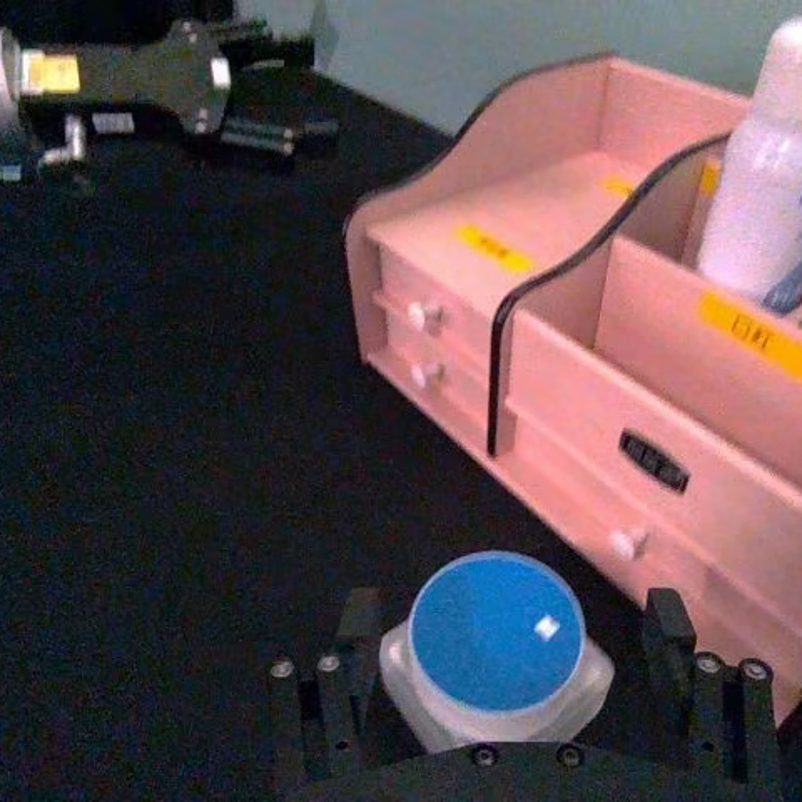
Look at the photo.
### Can you see whether the round blue lid or the light wooden tiered storage box is farther from the camera?
1. the round blue lid 2. the light wooden tiered storage box
2. the light wooden tiered storage box

### What's the actual width across the round blue lid?
1. 15 millimeters 2. 34 millimeters 3. 22 millimeters 4. 51 millimeters
4. 51 millimeters

### Let me know the depth of the black table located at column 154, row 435.
1. 336 millimeters 2. 206 millimeters
1. 336 millimeters

